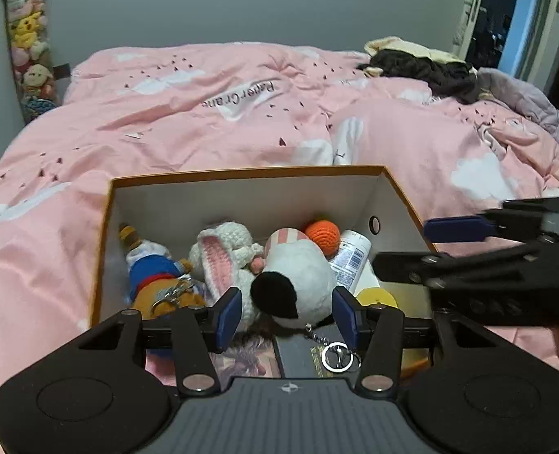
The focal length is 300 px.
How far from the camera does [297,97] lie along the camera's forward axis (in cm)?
63.3

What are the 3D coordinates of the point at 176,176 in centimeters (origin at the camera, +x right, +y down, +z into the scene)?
(-9.7, -4.8, 27.4)

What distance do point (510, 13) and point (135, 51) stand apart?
4198mm

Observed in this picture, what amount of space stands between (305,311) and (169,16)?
1873 millimetres

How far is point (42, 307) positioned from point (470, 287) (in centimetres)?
31.7

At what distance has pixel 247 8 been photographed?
1.509 metres

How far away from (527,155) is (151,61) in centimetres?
108.4

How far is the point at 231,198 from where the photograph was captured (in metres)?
0.315

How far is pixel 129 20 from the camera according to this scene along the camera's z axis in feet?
4.363

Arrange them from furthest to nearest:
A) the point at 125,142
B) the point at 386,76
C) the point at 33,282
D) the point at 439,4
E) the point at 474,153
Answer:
1. the point at 439,4
2. the point at 386,76
3. the point at 125,142
4. the point at 474,153
5. the point at 33,282

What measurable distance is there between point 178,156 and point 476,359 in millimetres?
442

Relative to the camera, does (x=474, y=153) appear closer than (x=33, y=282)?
No

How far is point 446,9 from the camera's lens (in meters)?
1.532

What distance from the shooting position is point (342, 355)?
270mm

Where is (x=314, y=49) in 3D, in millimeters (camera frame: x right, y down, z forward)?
(123, -647, 973)

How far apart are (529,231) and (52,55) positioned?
2198mm

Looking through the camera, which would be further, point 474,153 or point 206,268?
point 474,153

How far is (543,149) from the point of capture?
0.526 meters

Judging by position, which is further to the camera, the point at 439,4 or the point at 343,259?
the point at 439,4

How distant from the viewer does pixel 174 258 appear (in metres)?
0.344

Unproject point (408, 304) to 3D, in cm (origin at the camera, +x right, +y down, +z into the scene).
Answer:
(14.3, 8.7, 31.0)

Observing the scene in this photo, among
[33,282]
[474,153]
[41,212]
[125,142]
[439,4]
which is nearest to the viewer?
[33,282]

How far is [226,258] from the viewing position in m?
0.267
